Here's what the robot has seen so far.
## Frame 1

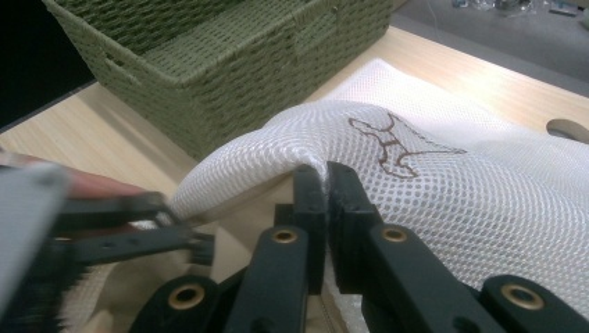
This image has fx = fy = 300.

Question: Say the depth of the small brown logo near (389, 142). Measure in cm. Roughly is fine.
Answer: 17 cm.

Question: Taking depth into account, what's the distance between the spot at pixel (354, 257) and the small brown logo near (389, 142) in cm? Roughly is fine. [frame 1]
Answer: 10 cm.

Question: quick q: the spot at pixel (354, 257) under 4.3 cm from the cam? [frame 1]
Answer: No.

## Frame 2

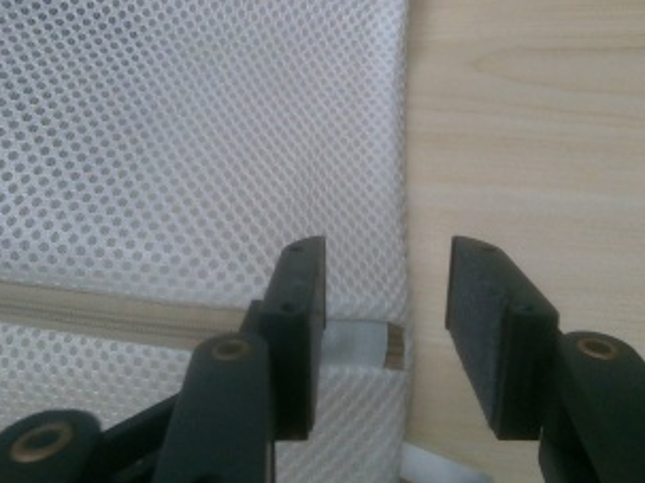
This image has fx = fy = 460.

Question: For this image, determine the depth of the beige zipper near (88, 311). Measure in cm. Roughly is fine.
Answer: 15 cm.

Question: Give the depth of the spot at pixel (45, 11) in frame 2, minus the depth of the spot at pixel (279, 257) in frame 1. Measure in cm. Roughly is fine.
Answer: 13 cm.

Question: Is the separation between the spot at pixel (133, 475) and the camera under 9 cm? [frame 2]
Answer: Yes.

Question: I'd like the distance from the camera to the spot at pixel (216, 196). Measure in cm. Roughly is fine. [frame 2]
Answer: 17 cm.

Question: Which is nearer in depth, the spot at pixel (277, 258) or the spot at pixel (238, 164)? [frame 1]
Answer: The spot at pixel (277, 258).

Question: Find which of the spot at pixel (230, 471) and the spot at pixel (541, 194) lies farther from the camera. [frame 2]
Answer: The spot at pixel (541, 194).

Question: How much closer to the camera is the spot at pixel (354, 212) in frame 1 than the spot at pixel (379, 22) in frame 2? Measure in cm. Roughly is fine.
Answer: 12 cm.

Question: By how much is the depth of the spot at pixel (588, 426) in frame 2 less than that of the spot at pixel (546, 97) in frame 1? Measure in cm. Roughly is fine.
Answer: 34 cm.

